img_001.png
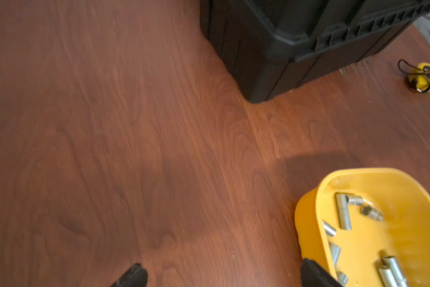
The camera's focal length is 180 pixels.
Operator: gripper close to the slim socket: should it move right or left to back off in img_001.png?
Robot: left
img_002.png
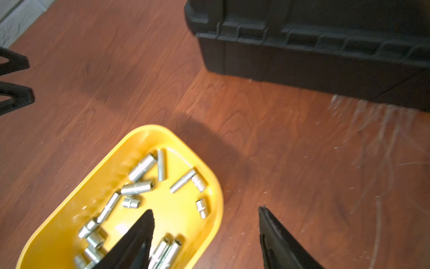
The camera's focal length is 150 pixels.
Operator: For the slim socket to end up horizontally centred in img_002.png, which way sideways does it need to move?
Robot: right
